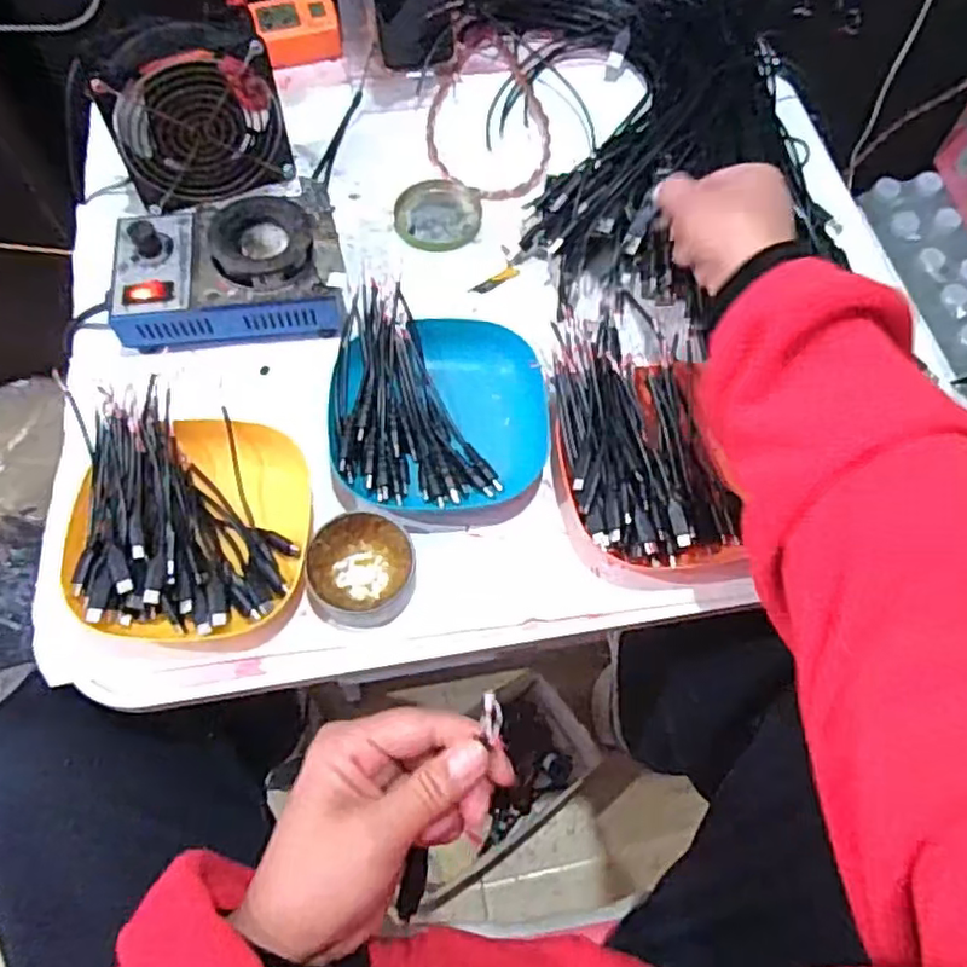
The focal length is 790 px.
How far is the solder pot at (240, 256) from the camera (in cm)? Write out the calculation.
Edges: (110, 279), (343, 259)
Real span: about 16.2 cm
Apparent span = sqrt((343 - 110)^2 + (279 - 259)^2) = 234 px
Depth = focal length * real span / apparent span = 790 * 16.2 / 234 = 54.7 cm
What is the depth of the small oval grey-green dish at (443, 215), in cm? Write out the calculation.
Edges: (393, 215), (482, 215)
Real span: about 6.9 cm
Apparent span = 482 - 393 = 89 px
Depth = focal length * real span / apparent span = 790 * 6.9 / 89 = 61.2 cm
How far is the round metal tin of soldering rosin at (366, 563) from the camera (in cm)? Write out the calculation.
Edges: (360, 511), (360, 628)
Real span: about 7.1 cm
Apparent span = 628 - 511 = 117 px
Depth = focal length * real span / apparent span = 790 * 7.1 / 117 = 47.9 cm
